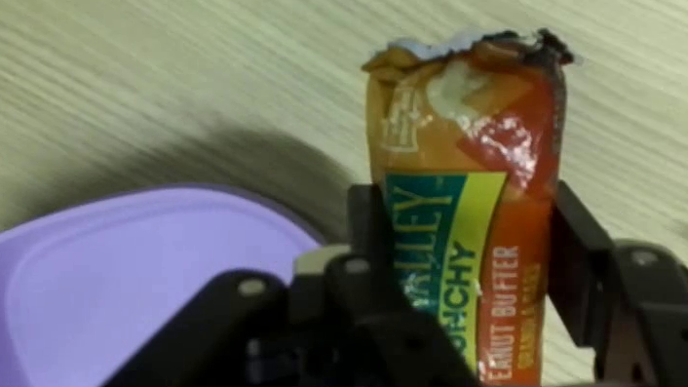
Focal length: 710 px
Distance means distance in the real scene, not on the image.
(1) Tell me how far it is between the spot at (492, 258) and the spot at (138, 243). Round it.
Solution: 0.18 m
(2) Guess how far the spot at (149, 10) is from the lens. Round it.
Solution: 0.26 m
(3) i need the depth for the spot at (138, 243)
Round it.
Solution: 0.29 m
(4) does the camera sit more than 0.3 m from the spot at (501, 370)
True or false?
Solution: false
(5) What is the distance between the camera and the spot at (138, 229)? Round it.
Solution: 0.29 m
(6) Find the difference in distance from the camera, the spot at (308, 100) versus the spot at (492, 258). Round it.
Solution: 0.11 m
(7) So how far away from us is the spot at (83, 8) in this picture? Round it.
Solution: 0.26 m
